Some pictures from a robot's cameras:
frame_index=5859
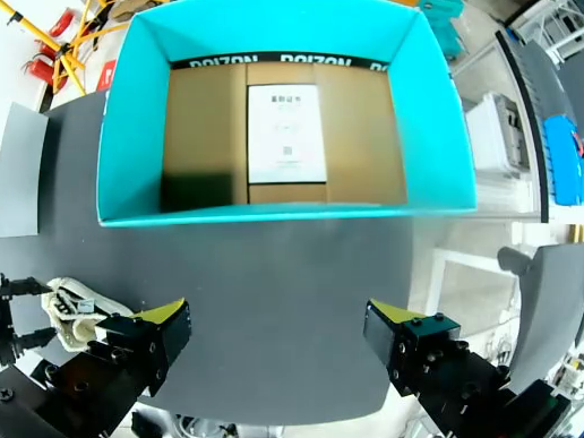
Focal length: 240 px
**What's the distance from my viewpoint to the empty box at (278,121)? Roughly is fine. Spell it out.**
Thirty-four centimetres

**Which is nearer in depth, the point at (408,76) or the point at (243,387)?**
The point at (408,76)

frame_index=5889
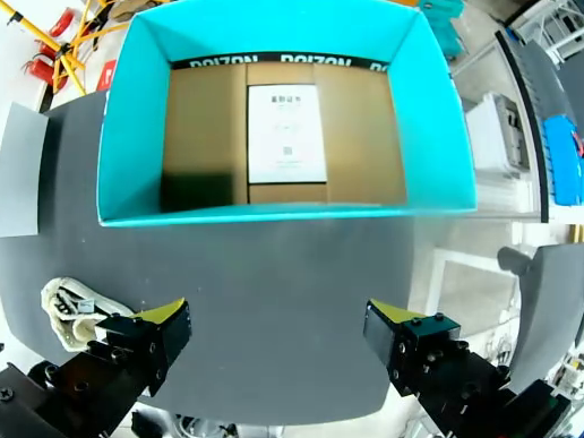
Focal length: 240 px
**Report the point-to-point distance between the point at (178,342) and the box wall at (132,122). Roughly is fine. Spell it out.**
Twenty-eight centimetres

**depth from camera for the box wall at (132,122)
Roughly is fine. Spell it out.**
Twenty-four centimetres

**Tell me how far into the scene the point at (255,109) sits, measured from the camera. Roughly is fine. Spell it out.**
Thirty-four centimetres

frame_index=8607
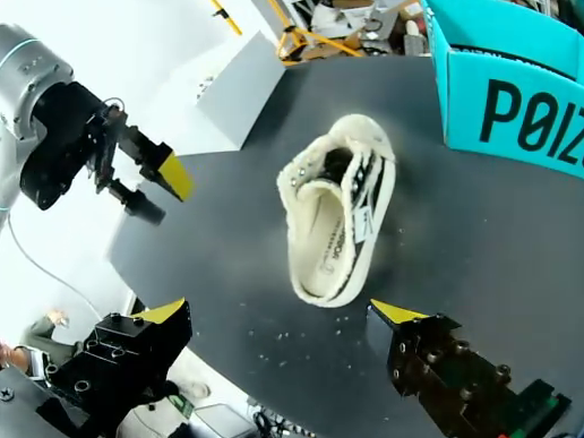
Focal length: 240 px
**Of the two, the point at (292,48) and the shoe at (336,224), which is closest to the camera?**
The shoe at (336,224)

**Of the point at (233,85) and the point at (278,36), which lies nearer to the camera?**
The point at (233,85)

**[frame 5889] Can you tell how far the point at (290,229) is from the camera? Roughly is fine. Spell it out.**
Thirty-five centimetres

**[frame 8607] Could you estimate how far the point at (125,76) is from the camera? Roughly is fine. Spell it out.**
One hundred eight centimetres

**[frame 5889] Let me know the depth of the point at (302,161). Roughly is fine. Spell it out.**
Thirty-five centimetres

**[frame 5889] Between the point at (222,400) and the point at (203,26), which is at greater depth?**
The point at (222,400)

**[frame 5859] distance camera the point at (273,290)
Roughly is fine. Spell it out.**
Thirty-five centimetres

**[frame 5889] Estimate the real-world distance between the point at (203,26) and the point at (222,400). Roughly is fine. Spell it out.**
Sixty-three centimetres

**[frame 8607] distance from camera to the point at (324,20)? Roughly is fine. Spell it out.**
One hundred seventy-four centimetres

